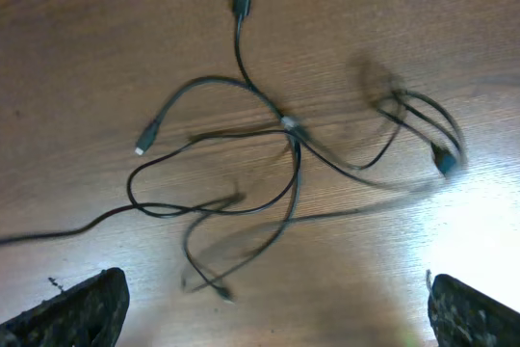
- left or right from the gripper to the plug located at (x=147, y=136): left
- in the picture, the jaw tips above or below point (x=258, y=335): above
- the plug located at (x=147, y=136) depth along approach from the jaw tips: 9 in
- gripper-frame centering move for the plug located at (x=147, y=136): 5 in to the left and 1 in down
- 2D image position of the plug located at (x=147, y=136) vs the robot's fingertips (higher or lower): higher
